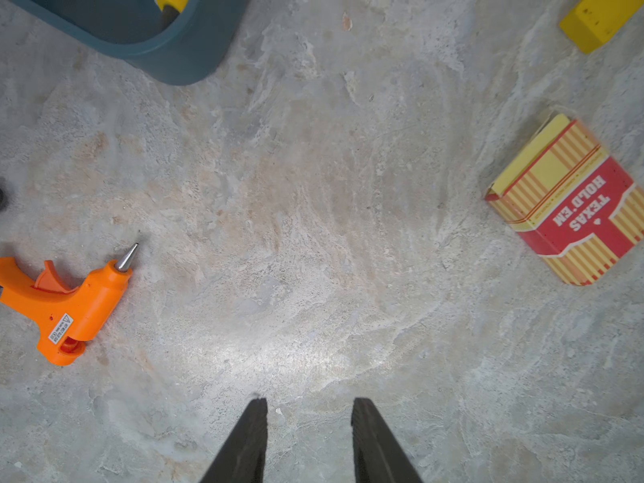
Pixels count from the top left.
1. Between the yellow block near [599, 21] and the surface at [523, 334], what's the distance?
Around 211 mm
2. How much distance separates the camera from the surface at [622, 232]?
Around 202 mm
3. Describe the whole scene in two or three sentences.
Several items are spread over a mottled grey stone-like surface, with two dark gripper fingers reaching in from the bottom. An orange glue gun lies on the left, and a red and yellow Texas Hold'em box is on the right. Part of a dark teal container with something yellow inside shows at the top left, a yellow object is at the top right corner, and a small dark object is at the left edge.
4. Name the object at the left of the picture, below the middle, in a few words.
An orange glue gun
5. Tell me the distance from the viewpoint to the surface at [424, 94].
Around 218 mm
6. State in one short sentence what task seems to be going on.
A gripper seems to be about to pick up or sort items scattered on a surface.
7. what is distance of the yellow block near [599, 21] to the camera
Around 199 mm
